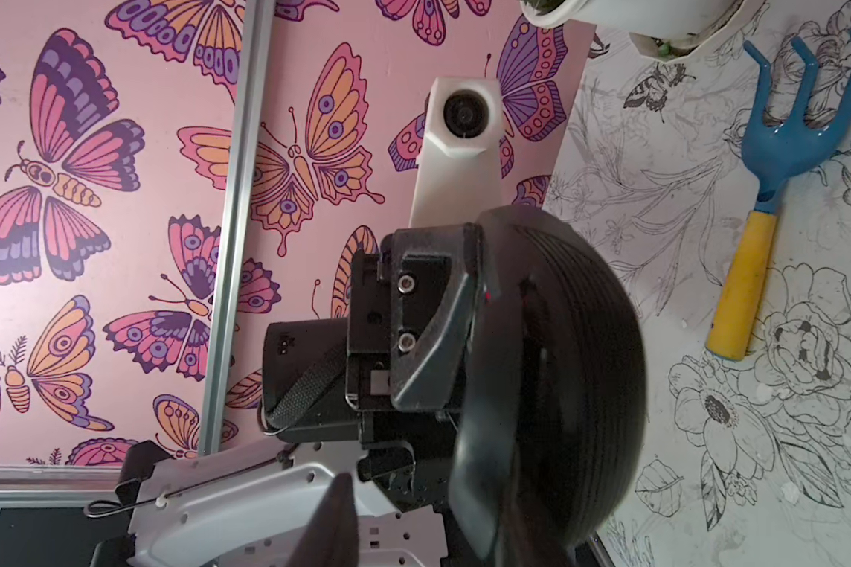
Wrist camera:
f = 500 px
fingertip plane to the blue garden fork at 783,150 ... 27.1 cm
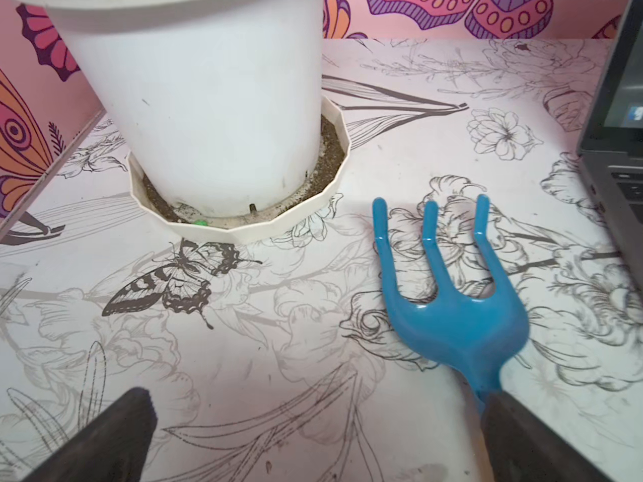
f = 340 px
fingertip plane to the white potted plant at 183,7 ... 8.3 cm
